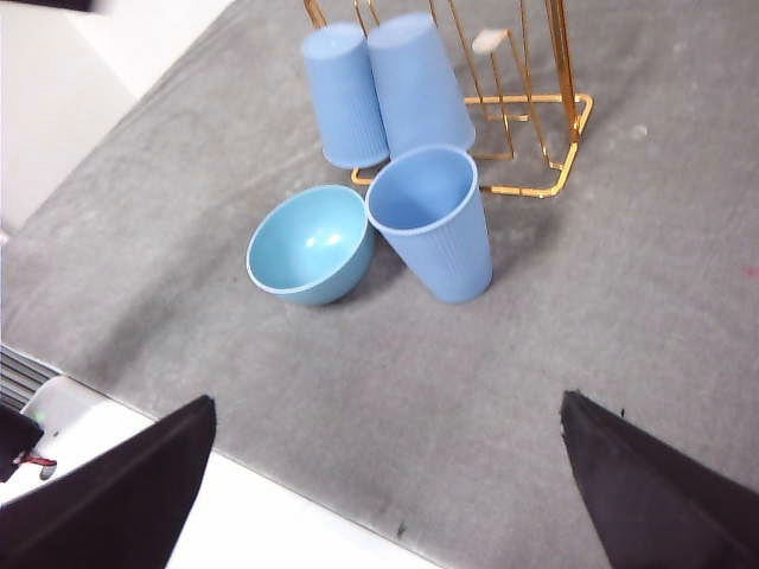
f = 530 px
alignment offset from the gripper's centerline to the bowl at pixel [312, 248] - 0.07 m left; 0.08 m down.
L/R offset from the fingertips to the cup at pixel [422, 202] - 0.03 m right.
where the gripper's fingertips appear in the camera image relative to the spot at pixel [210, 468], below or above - Above.
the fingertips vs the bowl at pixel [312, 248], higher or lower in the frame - Lower.
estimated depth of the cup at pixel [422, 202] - 0.42 m.
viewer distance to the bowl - 0.52 m.
